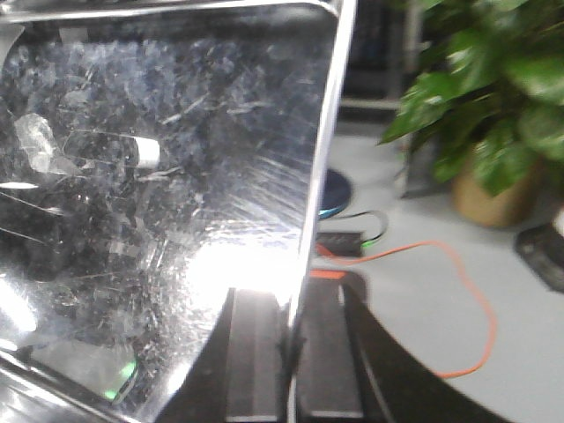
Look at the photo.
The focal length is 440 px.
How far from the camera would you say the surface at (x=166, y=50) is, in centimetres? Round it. about 20 centimetres
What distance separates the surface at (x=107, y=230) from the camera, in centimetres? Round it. about 19 centimetres
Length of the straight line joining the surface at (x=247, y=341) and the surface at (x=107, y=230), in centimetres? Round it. about 12 centimetres
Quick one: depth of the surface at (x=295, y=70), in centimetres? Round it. about 16 centimetres
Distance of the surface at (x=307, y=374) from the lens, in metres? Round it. about 0.09 metres
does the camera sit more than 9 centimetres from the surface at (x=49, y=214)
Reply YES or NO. YES
